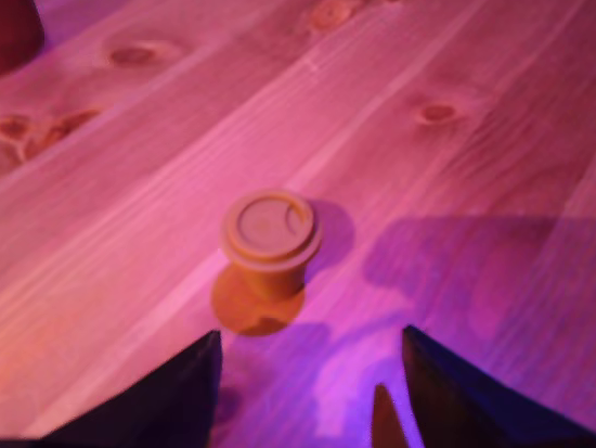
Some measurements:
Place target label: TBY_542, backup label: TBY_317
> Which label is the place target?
The place target label is TBY_542.
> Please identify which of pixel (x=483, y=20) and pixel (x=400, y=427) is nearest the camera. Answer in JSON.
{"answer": "pixel (x=400, y=427)"}
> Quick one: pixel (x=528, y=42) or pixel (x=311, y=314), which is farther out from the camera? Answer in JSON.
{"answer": "pixel (x=528, y=42)"}
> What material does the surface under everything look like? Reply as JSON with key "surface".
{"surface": "wood"}
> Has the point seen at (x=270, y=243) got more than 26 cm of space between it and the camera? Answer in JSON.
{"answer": false}
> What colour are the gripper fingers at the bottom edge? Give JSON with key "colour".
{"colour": "black"}
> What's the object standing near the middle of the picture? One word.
Cup
